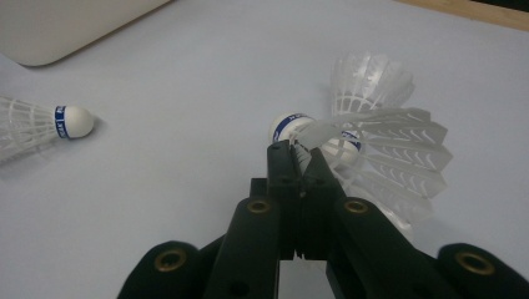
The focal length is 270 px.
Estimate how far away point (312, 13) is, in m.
0.339
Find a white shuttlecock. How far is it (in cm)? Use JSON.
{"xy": [372, 84], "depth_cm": 19.2}
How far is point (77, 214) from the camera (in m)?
0.186
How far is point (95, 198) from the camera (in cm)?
19.4
